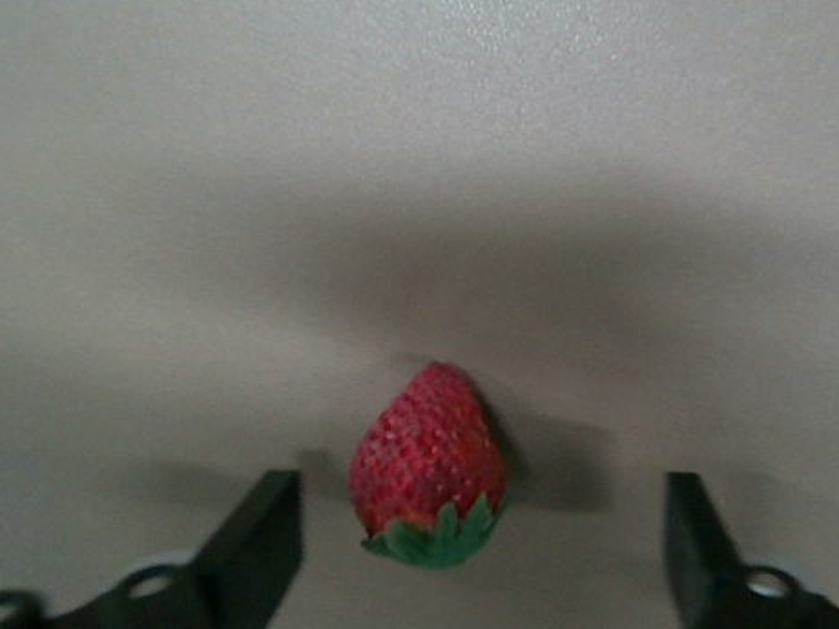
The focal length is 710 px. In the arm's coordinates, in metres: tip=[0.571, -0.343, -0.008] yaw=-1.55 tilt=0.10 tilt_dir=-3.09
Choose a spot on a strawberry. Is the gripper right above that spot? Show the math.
Strawberry: at (427, 467)
Spot straight below the gripper: (483, 495)
Offset right in the picture ≈ -0.009 m
Offset up in the picture ≈ 0.021 m
Picture right, in the arm's axes = (cos(yaw), sin(yaw)) = (cos(-1.55), sin(-1.55)) = (0.021, -1.000)
Picture up, in the arm's axes = (-sin(yaw), cos(yaw)) = (1.000, 0.021)
Move = offset right × picture right + offset up × picture up = -0.009 × (0.021, -1.000) + 0.021 × (1.000, 0.021) = (0.021, 0.009) m
New position = tip + move = (0.571, -0.343) + (0.021, 0.009) = (0.592, -0.334) m
Distance to move = √(0.021² + 0.009²) = 0.023 m
Lined up (within 0.02 m)? 0.023 ≥ 0.02, so no
